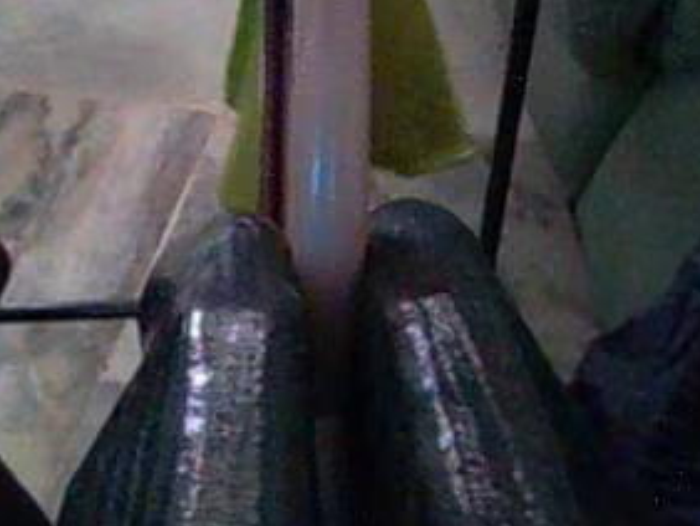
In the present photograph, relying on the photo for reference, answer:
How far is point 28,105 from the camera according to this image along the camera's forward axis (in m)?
0.984

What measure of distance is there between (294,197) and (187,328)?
2.1cm

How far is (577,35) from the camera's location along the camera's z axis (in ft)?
2.709

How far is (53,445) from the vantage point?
846mm

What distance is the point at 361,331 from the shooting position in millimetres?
81

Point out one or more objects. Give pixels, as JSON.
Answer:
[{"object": "pink hanger", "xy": [326, 95]}]

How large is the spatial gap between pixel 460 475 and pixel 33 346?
0.868 meters

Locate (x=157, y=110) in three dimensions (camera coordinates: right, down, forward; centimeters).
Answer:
(-19.8, -15.7, 100.2)

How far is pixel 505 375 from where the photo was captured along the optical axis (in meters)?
0.070

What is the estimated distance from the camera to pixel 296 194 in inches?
3.46

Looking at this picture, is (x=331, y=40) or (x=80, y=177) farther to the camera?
(x=80, y=177)

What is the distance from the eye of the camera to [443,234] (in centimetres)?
8.6

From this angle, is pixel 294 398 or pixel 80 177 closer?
pixel 294 398

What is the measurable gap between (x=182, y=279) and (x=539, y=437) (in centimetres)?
3.0

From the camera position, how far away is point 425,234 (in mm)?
86

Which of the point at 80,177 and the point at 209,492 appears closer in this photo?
the point at 209,492

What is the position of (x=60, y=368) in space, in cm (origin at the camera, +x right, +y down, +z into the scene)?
(-25.7, 9.3, 87.5)
